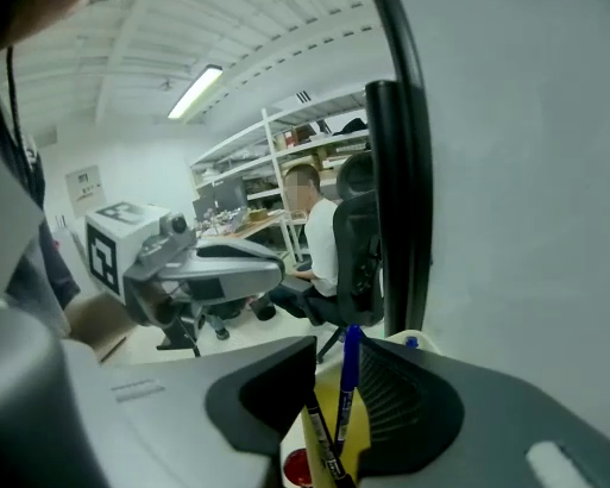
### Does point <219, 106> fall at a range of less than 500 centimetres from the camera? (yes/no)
yes

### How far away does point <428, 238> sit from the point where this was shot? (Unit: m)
about 0.097 metres

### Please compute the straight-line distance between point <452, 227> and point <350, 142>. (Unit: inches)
about 75.6 inches

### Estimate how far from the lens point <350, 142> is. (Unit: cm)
about 166.1 centimetres

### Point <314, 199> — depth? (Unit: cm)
about 91.2 centimetres

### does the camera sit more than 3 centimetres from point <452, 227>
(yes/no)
yes

